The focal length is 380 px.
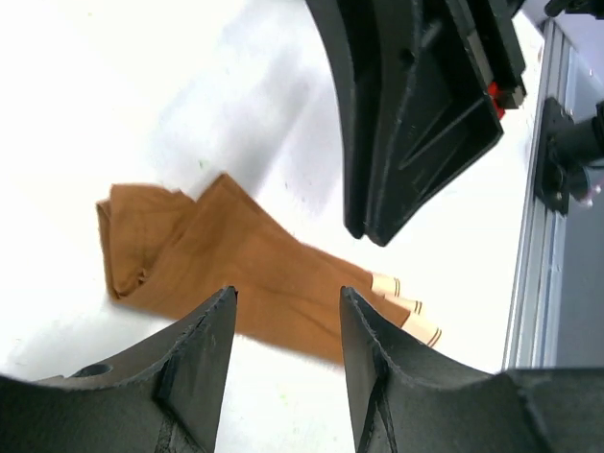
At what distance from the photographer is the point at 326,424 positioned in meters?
0.279

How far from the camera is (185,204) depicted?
246 mm

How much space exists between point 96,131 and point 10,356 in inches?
5.43

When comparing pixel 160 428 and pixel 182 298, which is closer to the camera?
pixel 160 428

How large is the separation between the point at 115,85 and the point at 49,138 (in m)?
0.056

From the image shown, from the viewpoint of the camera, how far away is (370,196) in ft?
0.569

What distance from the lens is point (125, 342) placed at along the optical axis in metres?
0.224

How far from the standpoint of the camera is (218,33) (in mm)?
305

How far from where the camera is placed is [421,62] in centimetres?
15.6

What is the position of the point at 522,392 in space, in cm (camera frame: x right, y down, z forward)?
(2.0, 1.5, 3.3)

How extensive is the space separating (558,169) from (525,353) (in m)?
0.275

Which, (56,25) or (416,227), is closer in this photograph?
(56,25)

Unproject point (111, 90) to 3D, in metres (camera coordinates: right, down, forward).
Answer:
(-0.127, -0.091, 0.252)

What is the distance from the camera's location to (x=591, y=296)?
0.531 metres

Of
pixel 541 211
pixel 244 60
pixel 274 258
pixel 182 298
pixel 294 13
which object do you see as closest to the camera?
pixel 182 298

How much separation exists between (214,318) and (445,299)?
0.319 meters

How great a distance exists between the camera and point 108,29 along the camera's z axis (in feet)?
0.852

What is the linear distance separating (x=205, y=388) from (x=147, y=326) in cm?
15.1

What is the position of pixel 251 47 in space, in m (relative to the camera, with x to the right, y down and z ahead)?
(-0.043, -0.152, 0.318)

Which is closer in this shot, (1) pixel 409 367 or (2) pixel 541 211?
(1) pixel 409 367

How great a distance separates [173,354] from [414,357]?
5.3 cm

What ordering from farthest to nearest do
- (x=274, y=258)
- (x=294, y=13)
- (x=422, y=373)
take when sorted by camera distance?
(x=294, y=13) → (x=274, y=258) → (x=422, y=373)

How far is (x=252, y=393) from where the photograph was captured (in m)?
0.255
